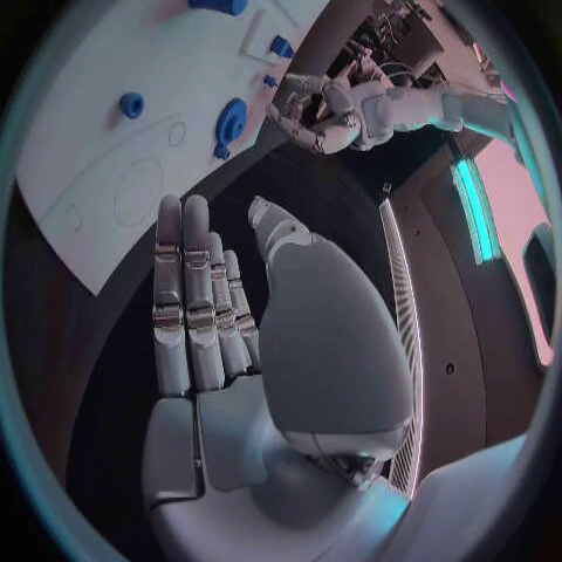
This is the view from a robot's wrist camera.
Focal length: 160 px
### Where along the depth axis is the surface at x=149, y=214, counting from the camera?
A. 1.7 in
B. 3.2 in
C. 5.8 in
C

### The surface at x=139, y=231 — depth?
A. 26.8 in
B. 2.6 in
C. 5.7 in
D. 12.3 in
C

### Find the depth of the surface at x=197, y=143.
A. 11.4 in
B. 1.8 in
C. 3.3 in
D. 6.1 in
D

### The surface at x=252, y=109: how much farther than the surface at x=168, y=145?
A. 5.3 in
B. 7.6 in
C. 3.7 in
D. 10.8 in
C

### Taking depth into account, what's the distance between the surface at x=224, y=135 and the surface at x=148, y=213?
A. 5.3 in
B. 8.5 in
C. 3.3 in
A

